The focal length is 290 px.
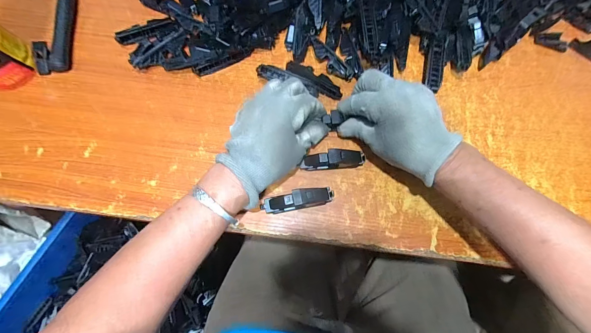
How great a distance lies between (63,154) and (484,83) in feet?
1.777

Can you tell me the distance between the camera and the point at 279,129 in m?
0.287

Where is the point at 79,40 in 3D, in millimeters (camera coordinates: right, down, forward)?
(-299, -175, 402)

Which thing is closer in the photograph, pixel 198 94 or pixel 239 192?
pixel 239 192

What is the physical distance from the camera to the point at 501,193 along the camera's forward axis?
25.5 centimetres

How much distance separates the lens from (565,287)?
0.764 feet

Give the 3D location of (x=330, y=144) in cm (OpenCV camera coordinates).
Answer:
(4.3, -2.8, 35.8)

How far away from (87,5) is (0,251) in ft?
2.351

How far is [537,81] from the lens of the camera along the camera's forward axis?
385mm

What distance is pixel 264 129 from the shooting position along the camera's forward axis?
0.288m

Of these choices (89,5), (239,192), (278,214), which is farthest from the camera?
(89,5)

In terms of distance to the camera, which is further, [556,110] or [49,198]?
[556,110]

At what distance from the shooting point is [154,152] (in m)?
0.350

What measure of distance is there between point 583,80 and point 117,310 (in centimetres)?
59.4

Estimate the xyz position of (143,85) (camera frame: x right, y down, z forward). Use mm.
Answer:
(-200, -107, 381)

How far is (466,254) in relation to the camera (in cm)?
31.8

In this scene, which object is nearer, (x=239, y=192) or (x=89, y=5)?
(x=239, y=192)

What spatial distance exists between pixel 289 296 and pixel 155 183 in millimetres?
225

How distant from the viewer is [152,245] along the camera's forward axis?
257mm

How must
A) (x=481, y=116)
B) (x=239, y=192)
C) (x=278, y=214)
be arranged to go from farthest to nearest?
(x=481, y=116)
(x=278, y=214)
(x=239, y=192)

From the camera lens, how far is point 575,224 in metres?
0.235

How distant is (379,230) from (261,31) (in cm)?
28.7

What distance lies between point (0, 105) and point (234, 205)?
34.8 centimetres
